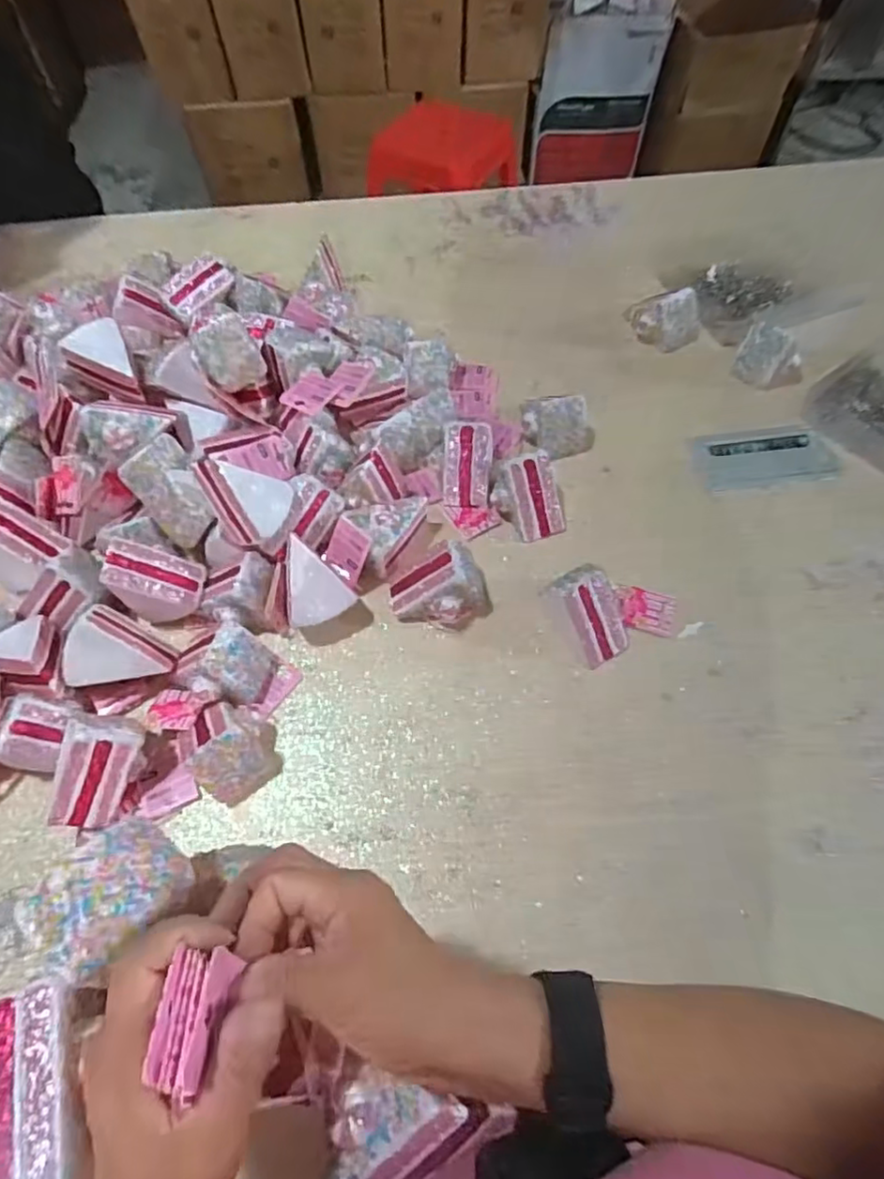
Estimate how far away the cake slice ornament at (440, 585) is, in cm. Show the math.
Edges: (388, 592), (488, 592)
Physical span ≈ 9.9 cm
Apparent span = 488 − 388 = 100 px
Focal length ≈ 620 px
Depth = focal length × physical span ÷ apparent span = 620 × 9.9 ÷ 100 = 61.4 cm
